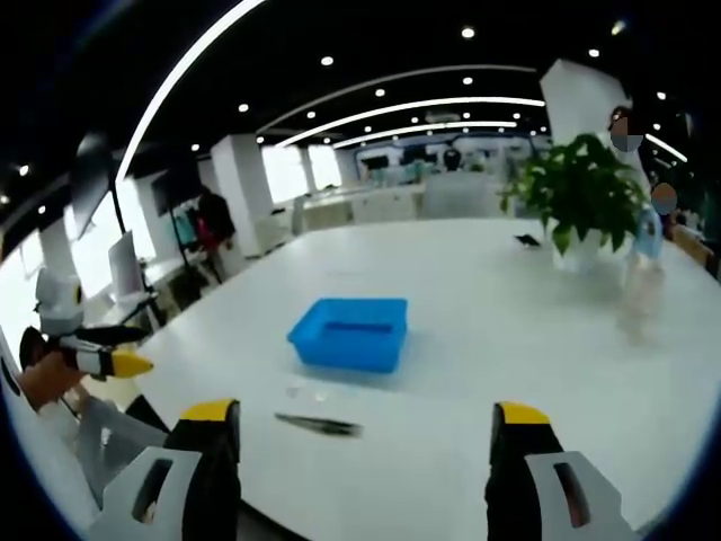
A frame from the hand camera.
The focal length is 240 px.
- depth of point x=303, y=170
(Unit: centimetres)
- about 513.2 centimetres
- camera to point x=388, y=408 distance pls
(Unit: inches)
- about 10.7 inches
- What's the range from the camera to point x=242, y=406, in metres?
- about 0.299 metres
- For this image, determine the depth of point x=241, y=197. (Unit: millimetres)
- about 3393 millimetres
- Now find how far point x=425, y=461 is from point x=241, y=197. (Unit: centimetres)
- about 416.1 centimetres
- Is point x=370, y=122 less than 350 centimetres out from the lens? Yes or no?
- no
